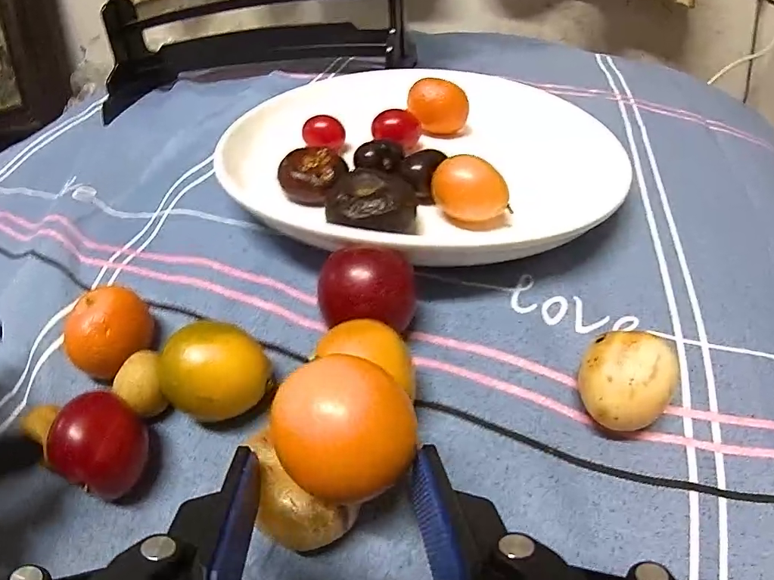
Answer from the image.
**Horizontally in the photo, is the path from the orange at column 343, row 423 to the pale yellow fruit at column 629, row 371 to the right or to the left?**
right

**In terms of width, is the orange at column 343, row 423 smaller than 1.6 cm? Write 1 for yes and 0 for no.**
0

